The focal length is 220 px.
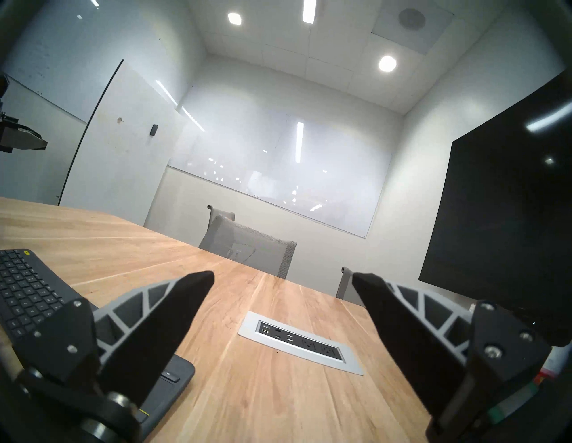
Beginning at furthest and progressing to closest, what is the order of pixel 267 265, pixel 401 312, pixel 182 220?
pixel 182 220 → pixel 267 265 → pixel 401 312

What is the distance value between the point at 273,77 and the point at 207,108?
1.020 meters

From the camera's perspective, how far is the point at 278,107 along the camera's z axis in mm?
2856

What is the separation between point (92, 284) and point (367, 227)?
9.012 feet

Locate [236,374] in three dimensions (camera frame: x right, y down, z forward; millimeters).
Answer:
(-62, 210, 266)

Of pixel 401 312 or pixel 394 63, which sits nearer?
pixel 401 312

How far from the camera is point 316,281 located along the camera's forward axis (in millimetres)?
2640

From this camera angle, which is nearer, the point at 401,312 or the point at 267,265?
the point at 401,312

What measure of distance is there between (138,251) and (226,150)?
8.022 ft

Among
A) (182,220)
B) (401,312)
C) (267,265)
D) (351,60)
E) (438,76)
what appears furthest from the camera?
(182,220)

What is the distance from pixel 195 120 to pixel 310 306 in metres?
2.990

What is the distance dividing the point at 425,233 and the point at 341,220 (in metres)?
1.205

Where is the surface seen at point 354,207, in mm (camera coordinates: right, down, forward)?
(901, -117, 2715)

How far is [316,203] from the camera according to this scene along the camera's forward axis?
8.945ft

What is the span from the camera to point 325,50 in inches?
90.41

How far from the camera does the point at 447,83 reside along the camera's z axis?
1.782 metres

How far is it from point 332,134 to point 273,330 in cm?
279.9

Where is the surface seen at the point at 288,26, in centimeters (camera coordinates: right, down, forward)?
(5.7, -210.7, 212.2)

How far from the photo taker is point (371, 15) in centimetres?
164.6

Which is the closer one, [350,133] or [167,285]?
[167,285]

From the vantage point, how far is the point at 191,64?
8.840 ft

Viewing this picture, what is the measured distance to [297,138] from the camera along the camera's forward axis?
2.809m

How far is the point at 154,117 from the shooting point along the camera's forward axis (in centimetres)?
213.9
